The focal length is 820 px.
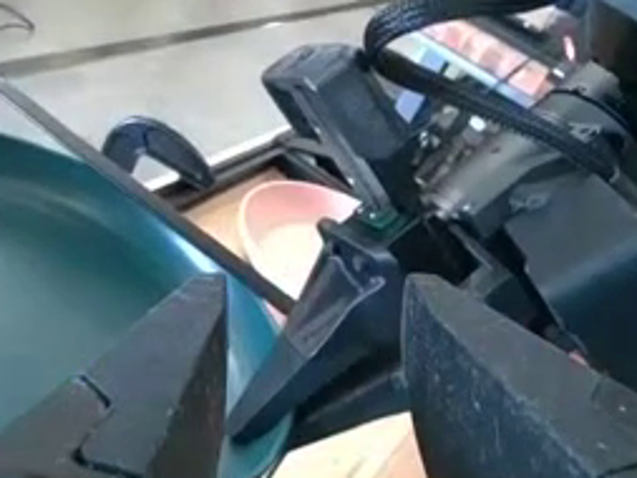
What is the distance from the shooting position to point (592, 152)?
255 millimetres

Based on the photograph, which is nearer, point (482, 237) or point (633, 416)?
point (633, 416)

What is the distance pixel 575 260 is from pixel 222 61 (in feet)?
10.684

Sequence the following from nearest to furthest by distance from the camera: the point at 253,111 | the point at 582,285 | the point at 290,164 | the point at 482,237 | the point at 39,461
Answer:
the point at 39,461, the point at 582,285, the point at 482,237, the point at 290,164, the point at 253,111

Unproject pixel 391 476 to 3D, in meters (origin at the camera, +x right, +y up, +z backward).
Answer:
(0.045, -0.152, -0.544)

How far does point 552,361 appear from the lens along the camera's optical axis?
0.082 m

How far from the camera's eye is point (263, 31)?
3852 mm

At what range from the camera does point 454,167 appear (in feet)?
0.882

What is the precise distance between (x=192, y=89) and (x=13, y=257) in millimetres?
2790

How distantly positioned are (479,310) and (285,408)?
0.175 meters

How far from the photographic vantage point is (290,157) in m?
0.814

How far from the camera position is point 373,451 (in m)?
0.553

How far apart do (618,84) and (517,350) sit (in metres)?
0.203

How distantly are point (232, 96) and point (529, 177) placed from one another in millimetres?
2935

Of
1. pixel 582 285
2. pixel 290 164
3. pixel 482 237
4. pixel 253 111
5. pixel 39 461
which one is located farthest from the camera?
pixel 253 111

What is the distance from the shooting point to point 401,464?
0.558m

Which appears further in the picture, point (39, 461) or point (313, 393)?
point (313, 393)

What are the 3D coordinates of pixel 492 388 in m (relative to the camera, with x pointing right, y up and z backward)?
(0.016, -0.014, -0.080)

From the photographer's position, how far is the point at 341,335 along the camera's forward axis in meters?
0.257

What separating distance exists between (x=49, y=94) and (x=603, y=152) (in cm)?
251.3

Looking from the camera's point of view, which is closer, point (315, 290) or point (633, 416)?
point (633, 416)

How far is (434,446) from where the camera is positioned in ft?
0.314

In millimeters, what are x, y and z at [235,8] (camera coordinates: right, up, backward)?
(-409, 1127, -3900)
